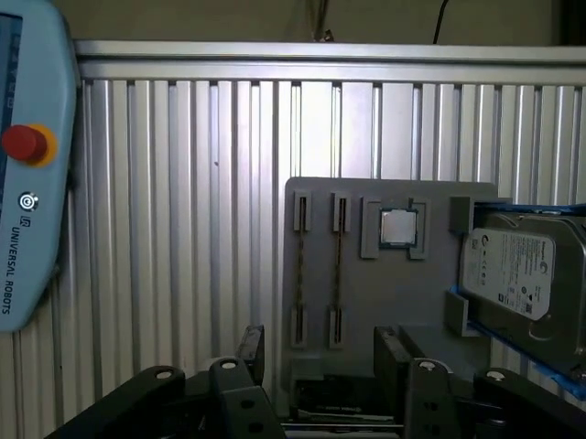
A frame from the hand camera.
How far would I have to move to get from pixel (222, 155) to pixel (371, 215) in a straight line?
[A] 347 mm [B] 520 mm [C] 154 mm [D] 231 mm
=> C
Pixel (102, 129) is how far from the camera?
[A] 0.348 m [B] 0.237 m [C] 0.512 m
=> A
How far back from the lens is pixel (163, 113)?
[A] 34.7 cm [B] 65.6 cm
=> A
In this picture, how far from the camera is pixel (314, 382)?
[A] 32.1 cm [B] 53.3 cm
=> A
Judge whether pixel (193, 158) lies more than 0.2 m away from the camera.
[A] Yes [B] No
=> A
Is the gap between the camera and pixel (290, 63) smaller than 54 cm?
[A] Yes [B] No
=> A
